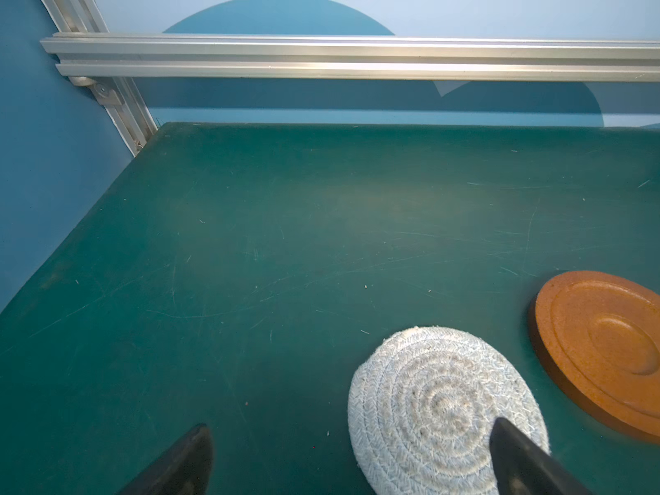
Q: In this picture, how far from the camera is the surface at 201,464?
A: 8.2 centimeters.
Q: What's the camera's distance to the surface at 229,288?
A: 21.4 centimeters.
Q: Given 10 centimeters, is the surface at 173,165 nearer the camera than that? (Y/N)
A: N.
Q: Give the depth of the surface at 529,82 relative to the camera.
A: 34.3 centimeters.
